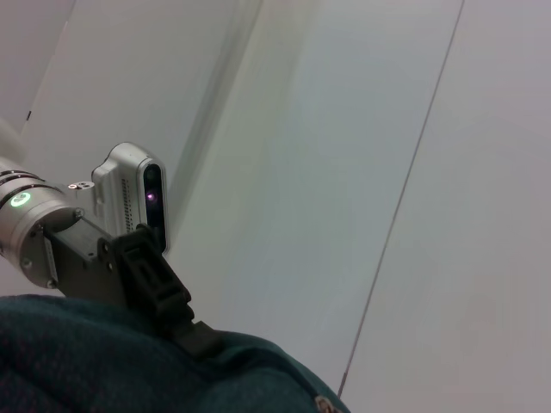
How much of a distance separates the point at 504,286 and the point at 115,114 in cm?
111.5

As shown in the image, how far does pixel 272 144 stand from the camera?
0.976m

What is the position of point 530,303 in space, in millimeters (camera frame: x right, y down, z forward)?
(224, 85, 472)

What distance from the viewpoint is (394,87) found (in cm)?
72.3

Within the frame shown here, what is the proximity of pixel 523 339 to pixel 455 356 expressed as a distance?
0.239 feet

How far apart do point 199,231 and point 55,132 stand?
48.6cm

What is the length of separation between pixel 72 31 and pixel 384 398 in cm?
119.3

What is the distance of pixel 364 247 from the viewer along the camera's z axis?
672 mm

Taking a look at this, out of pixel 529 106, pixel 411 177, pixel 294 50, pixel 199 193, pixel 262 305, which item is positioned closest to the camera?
pixel 529 106

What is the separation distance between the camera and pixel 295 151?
34.98 inches

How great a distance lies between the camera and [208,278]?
103.1 centimetres

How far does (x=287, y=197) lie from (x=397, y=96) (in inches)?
9.91

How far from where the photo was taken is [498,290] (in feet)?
1.645

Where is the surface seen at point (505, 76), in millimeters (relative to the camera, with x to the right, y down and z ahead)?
(244, -145, 573)

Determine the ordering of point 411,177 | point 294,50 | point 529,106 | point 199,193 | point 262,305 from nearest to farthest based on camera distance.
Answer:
point 529,106 → point 411,177 → point 262,305 → point 294,50 → point 199,193

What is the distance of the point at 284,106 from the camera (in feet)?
3.210

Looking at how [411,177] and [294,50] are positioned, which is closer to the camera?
[411,177]

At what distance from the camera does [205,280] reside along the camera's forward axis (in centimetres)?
104.1

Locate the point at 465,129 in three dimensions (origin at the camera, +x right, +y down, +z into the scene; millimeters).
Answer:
(209, -90, 597)

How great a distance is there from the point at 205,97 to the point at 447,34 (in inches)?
33.36

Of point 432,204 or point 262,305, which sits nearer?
point 432,204

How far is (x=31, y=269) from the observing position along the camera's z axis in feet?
0.983

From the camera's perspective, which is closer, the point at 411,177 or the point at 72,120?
the point at 411,177
